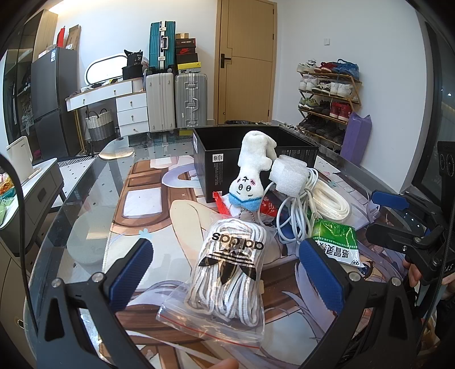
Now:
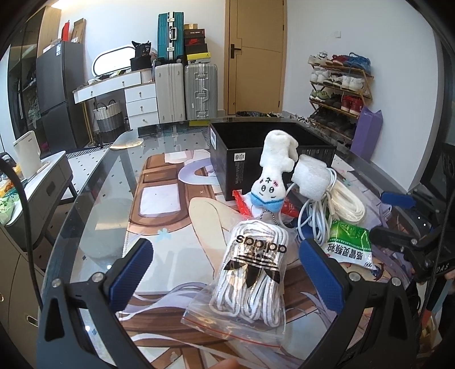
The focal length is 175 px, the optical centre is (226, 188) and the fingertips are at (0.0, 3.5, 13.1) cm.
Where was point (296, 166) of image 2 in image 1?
[273, 164]
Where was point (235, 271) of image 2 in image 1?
[210, 268]
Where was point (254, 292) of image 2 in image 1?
[229, 289]
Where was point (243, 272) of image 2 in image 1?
[218, 268]
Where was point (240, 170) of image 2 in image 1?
[219, 171]
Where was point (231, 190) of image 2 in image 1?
[211, 192]
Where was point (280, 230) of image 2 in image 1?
[257, 227]
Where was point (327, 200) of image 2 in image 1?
[308, 199]
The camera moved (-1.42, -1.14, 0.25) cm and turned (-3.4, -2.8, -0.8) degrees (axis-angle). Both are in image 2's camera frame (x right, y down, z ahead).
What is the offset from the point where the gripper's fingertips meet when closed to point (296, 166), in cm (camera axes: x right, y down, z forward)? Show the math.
Same point in image 1: (273, 164)
Lens distortion: too large to triangulate
Estimated depth ≈ 16.8 cm
Right of the camera ≈ 7.1 cm
Down from the camera ≈ -2.3 cm
Offset = (right, down, depth) - fingertips = (7.1, -2.3, 16.8) - (0.0, 3.5, 13.1) = (7.1, -5.8, 3.7) cm
Is that point where the fingertips would close? no
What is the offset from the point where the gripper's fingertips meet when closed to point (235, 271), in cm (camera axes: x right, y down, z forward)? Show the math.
Same point in image 1: (210, 268)
Lens distortion: too large to triangulate
Estimated depth ≈ 12.6 cm
Right of the camera ≈ 0.7 cm
Down from the camera ≈ 6.5 cm
Offset = (right, down, depth) - fingertips = (0.7, 6.5, 12.6) - (0.0, 3.5, 13.1) = (0.7, 3.0, -0.5) cm
Is that point where the fingertips would close? no
